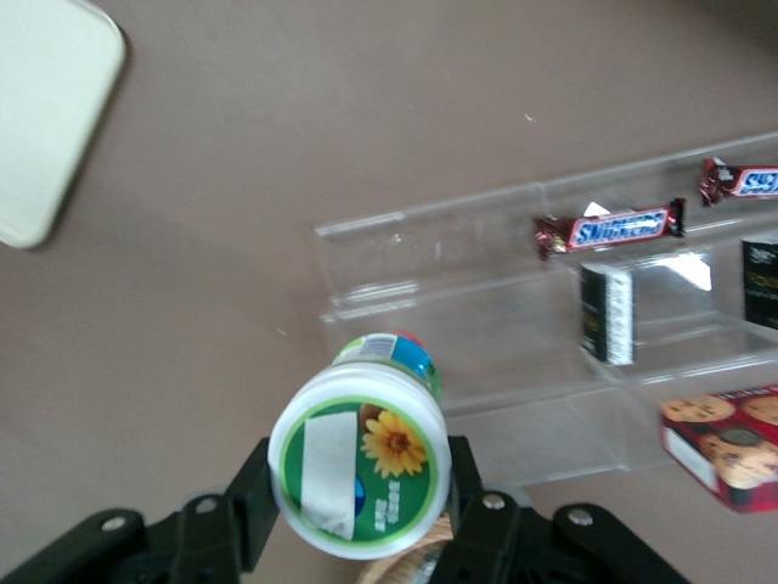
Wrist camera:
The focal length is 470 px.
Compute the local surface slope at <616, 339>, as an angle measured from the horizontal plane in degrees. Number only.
3
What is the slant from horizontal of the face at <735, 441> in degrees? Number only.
86
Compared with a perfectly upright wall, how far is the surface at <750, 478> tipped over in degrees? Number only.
87
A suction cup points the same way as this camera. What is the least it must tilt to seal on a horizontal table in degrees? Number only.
9
